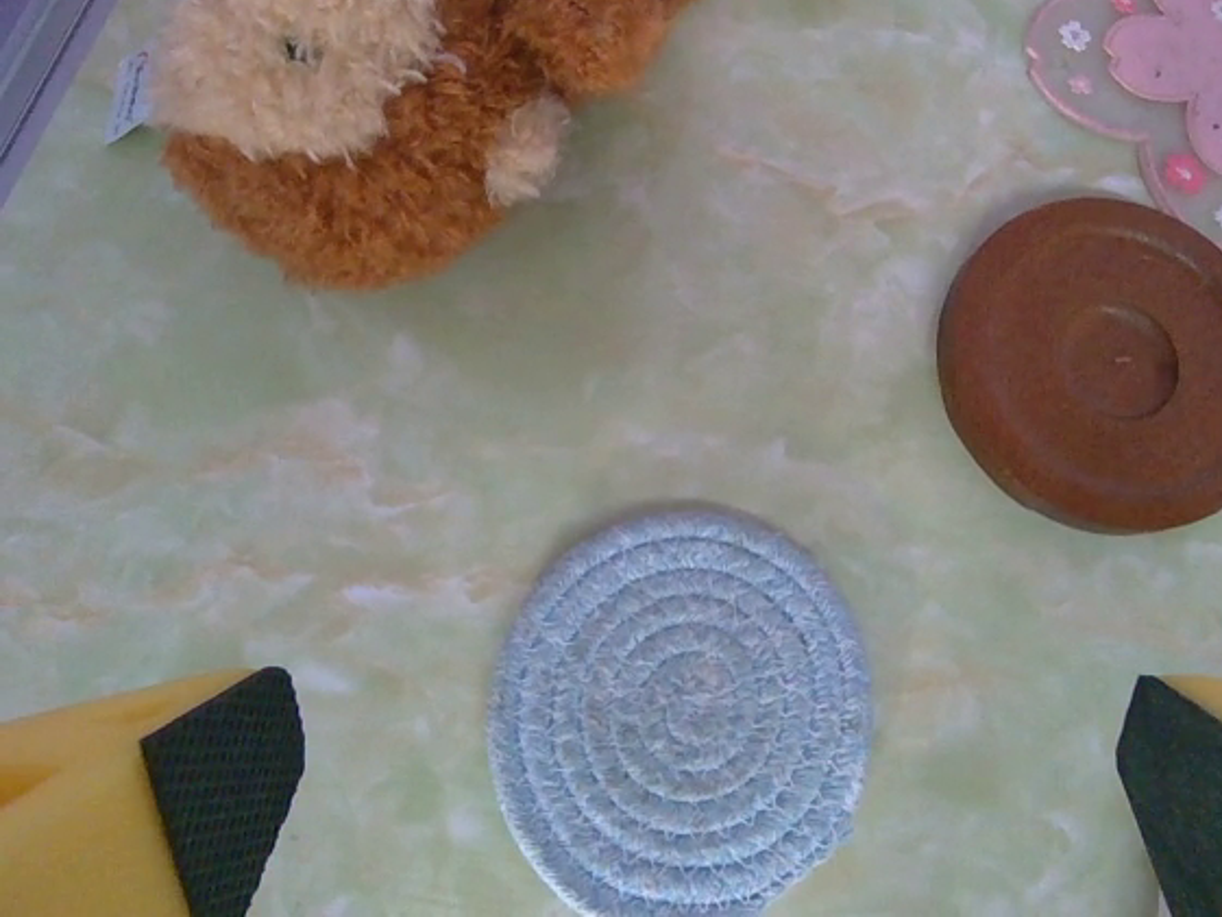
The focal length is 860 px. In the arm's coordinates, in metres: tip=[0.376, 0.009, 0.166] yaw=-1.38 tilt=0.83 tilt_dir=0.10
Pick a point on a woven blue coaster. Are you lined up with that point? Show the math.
Woven blue coaster: at (680, 704)
Where the gripper would land if lowered vertically: (656, 667)
Gap right in the picture ≈ 0.006 m
Gap up in the picture ≈ -0.009 m
Picture right, in the arm's axes = (cos(yaw), sin(yaw)) = (cos(-1.38), sin(-1.38)) = (0.190, -0.982)
Picture up, in the arm's axes = (-sin(yaw), cos(yaw)) = (0.982, 0.190)
Move = gap right * picture right + gap up * picture up = 0.006 * (0.190, -0.982) + (-0.009) * (0.982, 0.190) = (-0.008, -0.008) m
Goal = tip + move = (0.376, 0.009) + (-0.008, -0.008) = (0.368, 0.001) m
Distance to move = sqrt((-0.008)^2 + (-0.008)^2) = 0.011 m
Lined up (within 0.02 m)? 0.011 < 0.02, so yes
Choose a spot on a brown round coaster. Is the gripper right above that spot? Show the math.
Brown round coaster: at (1111, 362)
Where the gripper would land if lowered vertically: (656, 667)
Gap right in the picture ≈ 0.141 m
Gap up in the picture ≈ 0.094 m
Picture right, in the arm's axes = (cos(yaw), sin(yaw)) = (cos(-1.38), sin(-1.38)) = (0.190, -0.982)
Picture up, in the arm's axes = (-sin(yaw), cos(yaw)) = (0.982, 0.190)
Move = gap right * picture right + gap up * picture up = 0.141 * (0.190, -0.982) + 0.094 * (0.982, 0.190) = (0.119, -0.121) m
Goal = tip + move = (0.376, 0.009) + (0.119, -0.121) = (0.495, -0.112) m
Distance to move = sqrt(0.119^2 + (-0.121)^2) = 0.170 m
Lined up (within 0.02 m)? 0.170 >= 0.02, so no
